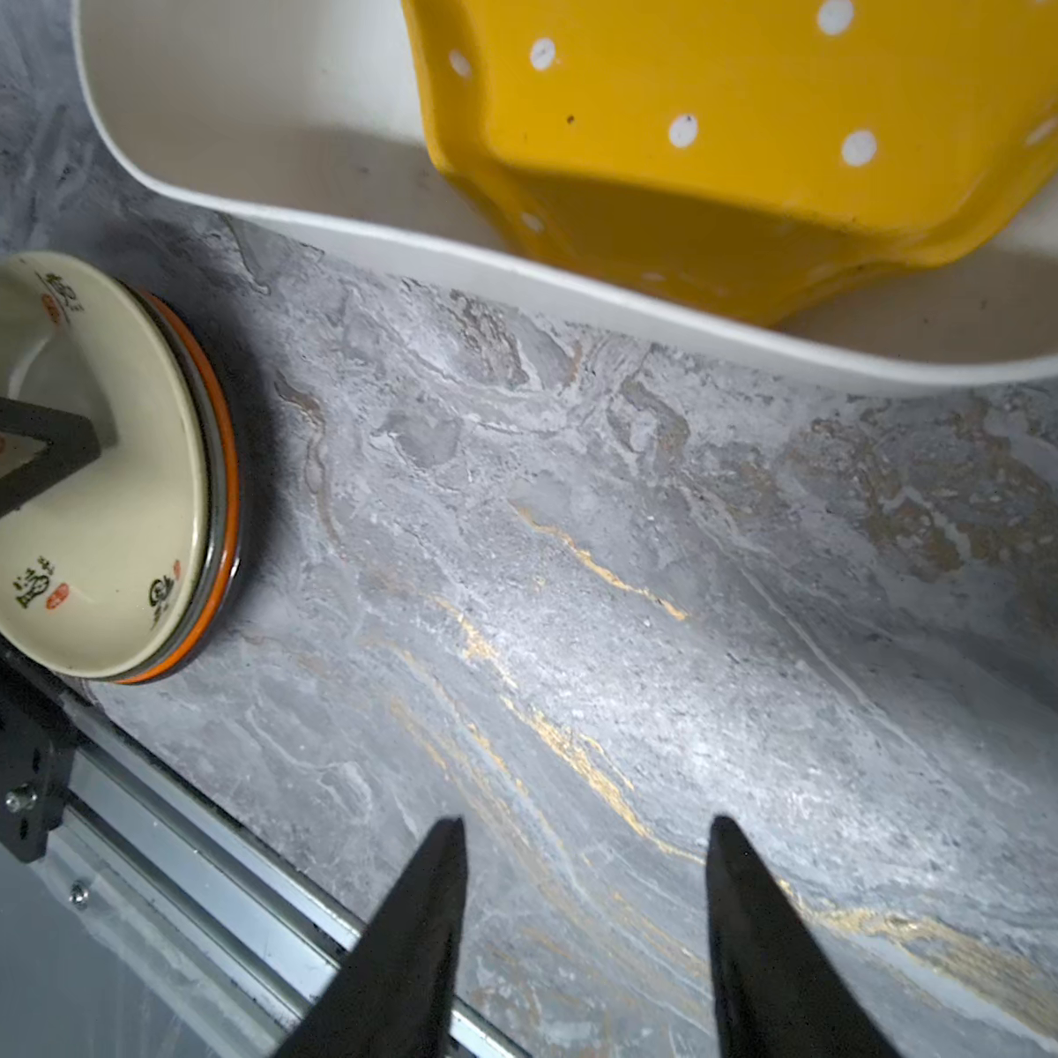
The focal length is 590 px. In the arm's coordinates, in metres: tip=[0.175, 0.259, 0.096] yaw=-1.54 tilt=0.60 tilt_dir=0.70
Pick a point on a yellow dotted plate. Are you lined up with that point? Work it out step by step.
Yellow dotted plate: pixel (681, 111)
Where the gripper would land if it went straight down: (691, 692)
Gap right in the picture ≈ 0.002 m
Gap up in the picture ≈ 0.150 m
Picture right, in the arm's axes = (cos(yaw), sin(yaw)) = (cos(-1.54), sin(-1.54)) = (0.031, -1.000)
Picture up, in the arm's axes = (-sin(yaw), cos(yaw)) = (1.000, 0.031)
Move = gap right × picture right + gap up × picture up = 0.002 × (0.031, -1.000) + 0.150 × (1.000, 0.031) = (0.150, 0.003) m
Goal = tip + move = (0.175, 0.259) + (0.150, 0.003) = (0.325, 0.262) m
Length of the move = √(0.150² + 0.003²) = 0.150 m
Lined up (within 0.02 m)? 0.150 ≥ 0.02, so no
